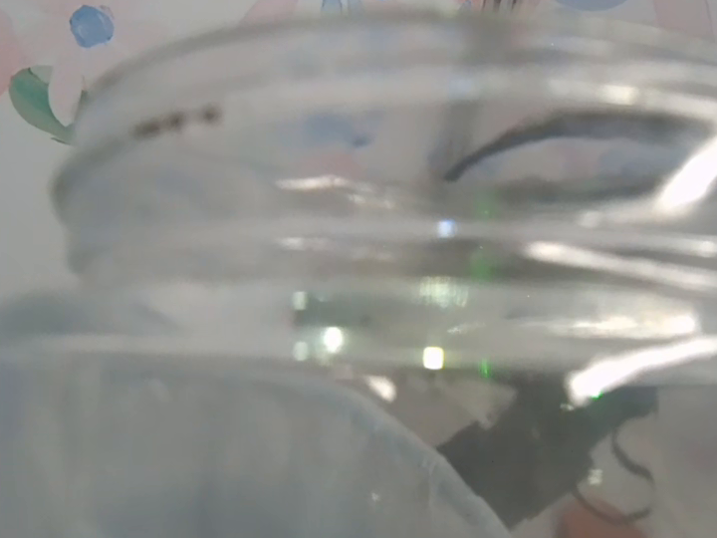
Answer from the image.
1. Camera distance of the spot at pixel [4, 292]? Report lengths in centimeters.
52.3cm
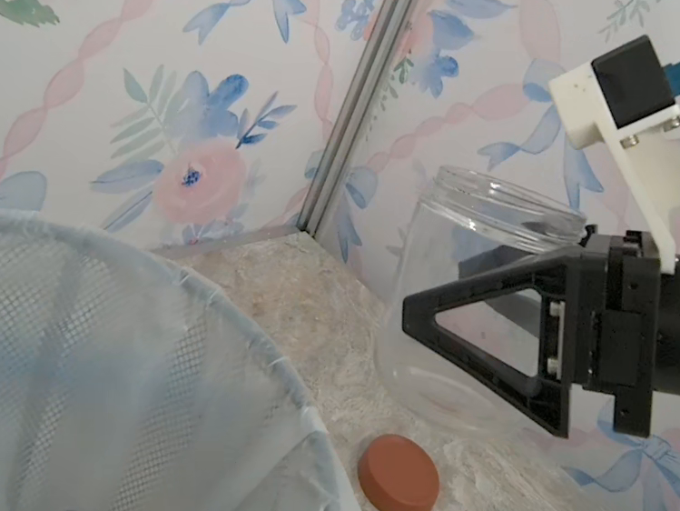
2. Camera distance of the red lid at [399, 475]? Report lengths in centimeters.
61.1cm
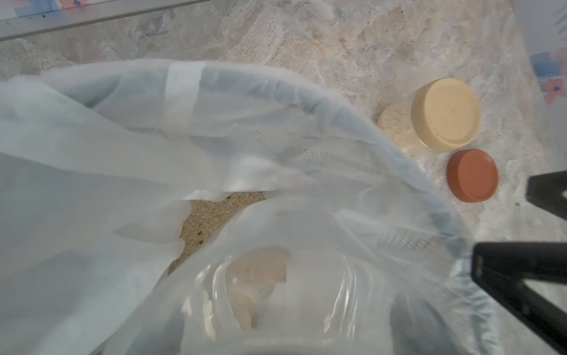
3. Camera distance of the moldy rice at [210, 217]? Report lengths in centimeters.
31.6cm
